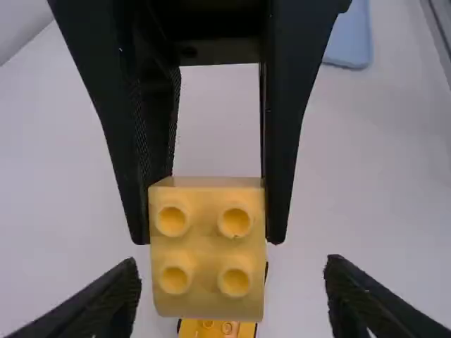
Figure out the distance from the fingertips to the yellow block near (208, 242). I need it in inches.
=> approx 1.2in
